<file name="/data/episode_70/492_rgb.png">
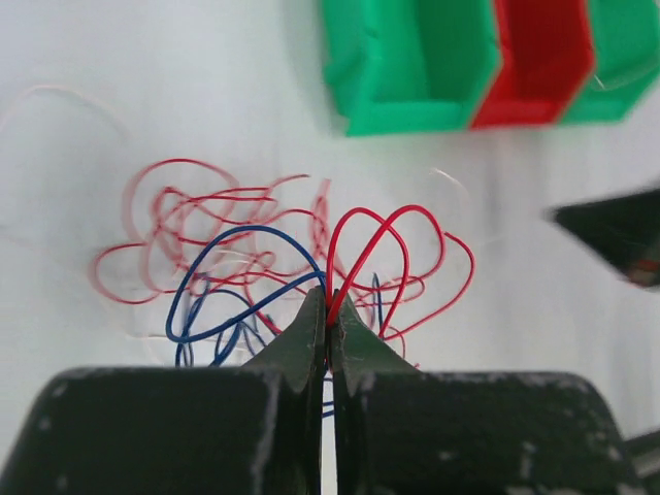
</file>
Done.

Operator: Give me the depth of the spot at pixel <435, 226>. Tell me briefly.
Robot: Roughly 37.7 centimetres.
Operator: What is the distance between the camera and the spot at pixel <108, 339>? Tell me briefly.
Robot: Looks like 26.1 centimetres.
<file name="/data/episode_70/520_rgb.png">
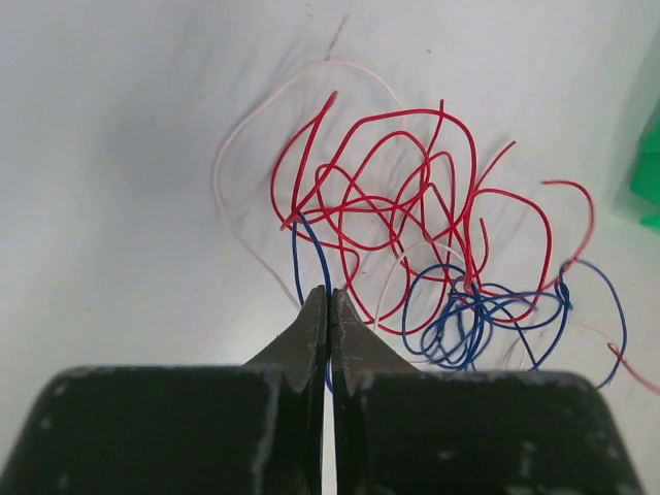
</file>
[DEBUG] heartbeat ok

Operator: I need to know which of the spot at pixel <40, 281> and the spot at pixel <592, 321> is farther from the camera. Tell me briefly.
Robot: I think the spot at pixel <592, 321>.
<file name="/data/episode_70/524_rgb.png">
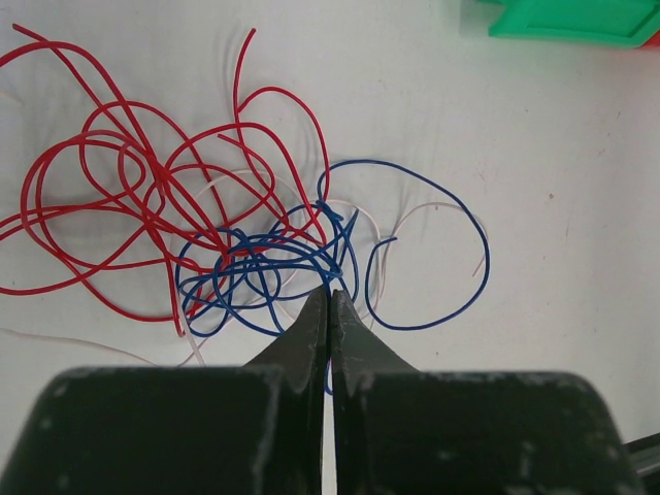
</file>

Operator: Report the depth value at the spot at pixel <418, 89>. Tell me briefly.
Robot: The depth is 22.5 centimetres.
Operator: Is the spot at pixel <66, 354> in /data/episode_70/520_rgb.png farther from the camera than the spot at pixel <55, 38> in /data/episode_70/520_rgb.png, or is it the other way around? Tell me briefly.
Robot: The spot at pixel <66, 354> in /data/episode_70/520_rgb.png sits farther back.
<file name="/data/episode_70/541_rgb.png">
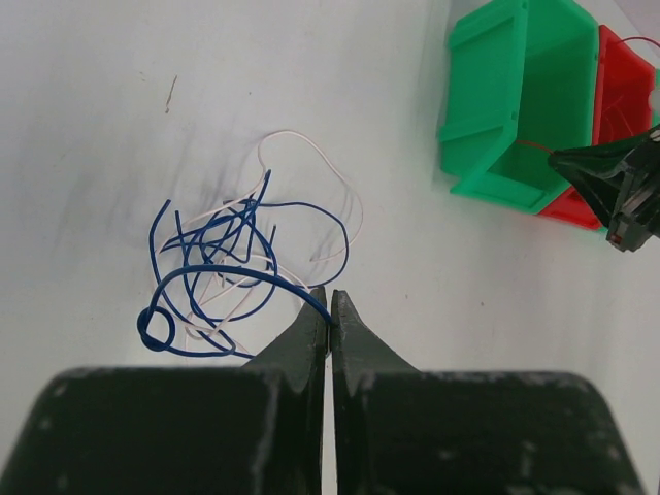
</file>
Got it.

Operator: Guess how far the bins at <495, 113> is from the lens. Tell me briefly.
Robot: Its depth is about 31.8 centimetres.
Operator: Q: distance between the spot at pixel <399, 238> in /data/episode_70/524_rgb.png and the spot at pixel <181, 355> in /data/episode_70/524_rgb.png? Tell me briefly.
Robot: They're about 13.8 centimetres apart.
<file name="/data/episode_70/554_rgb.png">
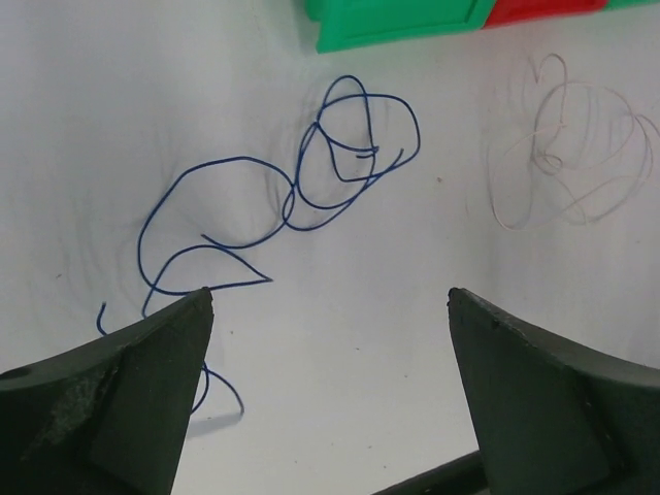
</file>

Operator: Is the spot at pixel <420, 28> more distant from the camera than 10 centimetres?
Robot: yes
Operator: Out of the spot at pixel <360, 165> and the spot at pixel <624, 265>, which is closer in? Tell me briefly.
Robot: The spot at pixel <360, 165> is closest.
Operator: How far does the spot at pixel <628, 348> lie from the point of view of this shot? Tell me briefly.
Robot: 43.9 centimetres, roughly.
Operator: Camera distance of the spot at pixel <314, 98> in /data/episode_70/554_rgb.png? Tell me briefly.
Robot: Maybe 26.0 centimetres.
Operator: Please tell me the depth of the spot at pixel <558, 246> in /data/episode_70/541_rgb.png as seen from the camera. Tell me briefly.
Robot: Looks like 48.5 centimetres.
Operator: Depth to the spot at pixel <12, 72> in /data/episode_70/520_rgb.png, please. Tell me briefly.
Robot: 15.8 centimetres.
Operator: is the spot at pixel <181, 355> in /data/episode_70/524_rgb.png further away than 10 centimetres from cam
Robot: yes
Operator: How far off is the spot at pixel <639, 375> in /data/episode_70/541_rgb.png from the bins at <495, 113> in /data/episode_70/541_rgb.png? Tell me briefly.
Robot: Roughly 53.6 centimetres in a straight line.
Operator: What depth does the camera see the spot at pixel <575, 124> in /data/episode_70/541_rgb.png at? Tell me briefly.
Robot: 37.4 centimetres, roughly.
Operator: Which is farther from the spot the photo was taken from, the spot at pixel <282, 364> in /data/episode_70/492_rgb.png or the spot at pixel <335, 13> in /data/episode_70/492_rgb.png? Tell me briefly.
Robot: The spot at pixel <335, 13> in /data/episode_70/492_rgb.png is deeper.
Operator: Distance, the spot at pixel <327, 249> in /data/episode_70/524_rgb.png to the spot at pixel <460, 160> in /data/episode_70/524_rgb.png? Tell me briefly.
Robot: ~10.3 centimetres
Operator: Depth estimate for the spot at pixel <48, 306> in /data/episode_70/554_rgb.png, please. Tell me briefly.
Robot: 21.6 centimetres or so.
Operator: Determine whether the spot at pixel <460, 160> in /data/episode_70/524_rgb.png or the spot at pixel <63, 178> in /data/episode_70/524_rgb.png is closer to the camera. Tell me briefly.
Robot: Looks like the spot at pixel <63, 178> in /data/episode_70/524_rgb.png.
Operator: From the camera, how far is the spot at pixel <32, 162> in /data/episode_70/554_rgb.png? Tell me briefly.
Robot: About 20.5 centimetres.
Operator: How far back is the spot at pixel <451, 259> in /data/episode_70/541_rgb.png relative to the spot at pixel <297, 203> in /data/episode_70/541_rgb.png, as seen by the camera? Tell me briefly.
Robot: Depth difference is 8.8 centimetres.
